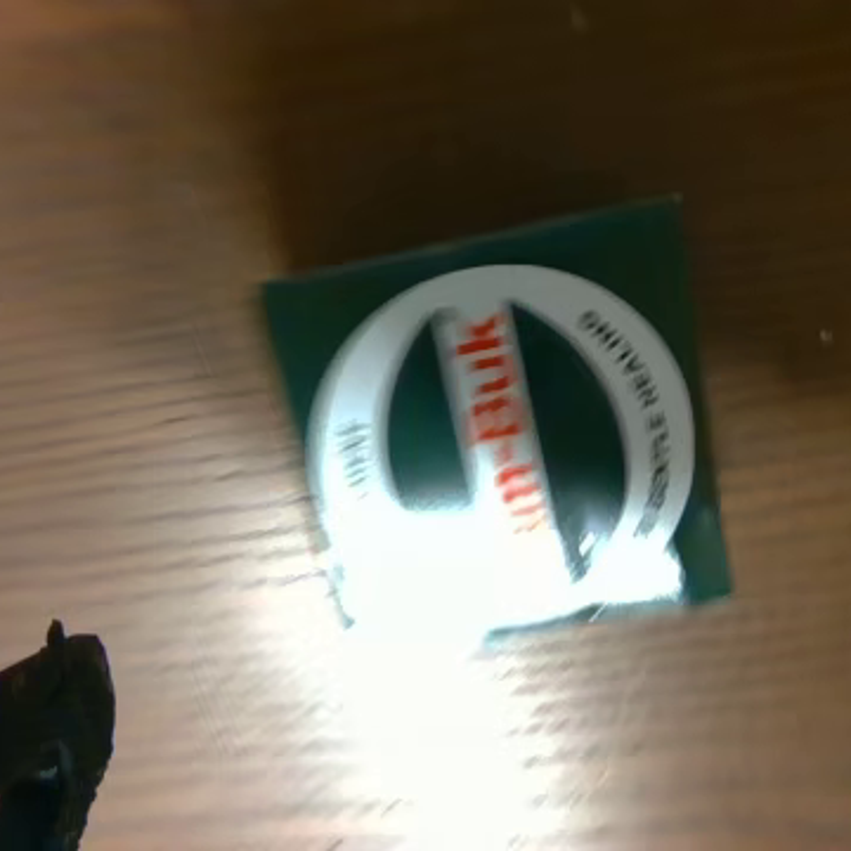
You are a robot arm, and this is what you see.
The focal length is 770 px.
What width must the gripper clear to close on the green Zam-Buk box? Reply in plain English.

The breadth of the green Zam-Buk box is about 5.9 centimeters.

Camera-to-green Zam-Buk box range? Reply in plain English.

The green Zam-Buk box appears at a camera distance of 11.2 centimeters.

